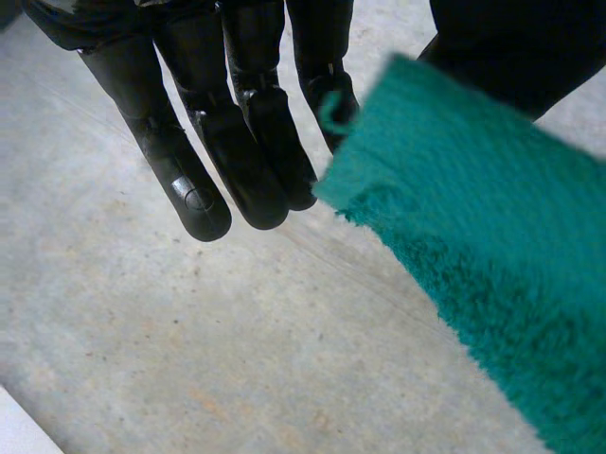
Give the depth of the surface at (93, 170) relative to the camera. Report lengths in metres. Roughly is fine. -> 0.88 m
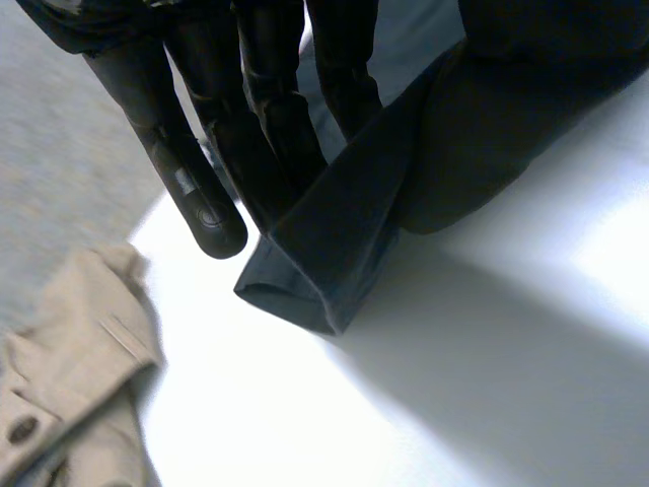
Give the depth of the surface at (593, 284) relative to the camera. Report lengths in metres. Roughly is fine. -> 0.18 m
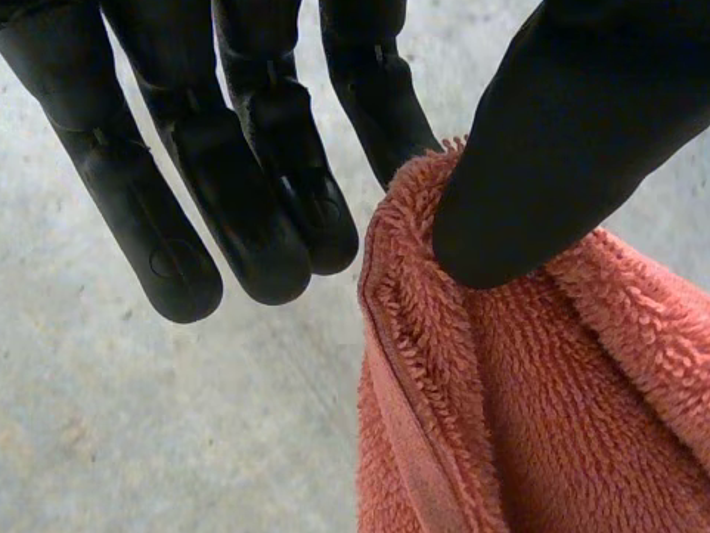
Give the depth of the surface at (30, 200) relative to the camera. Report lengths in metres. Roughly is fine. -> 0.66 m
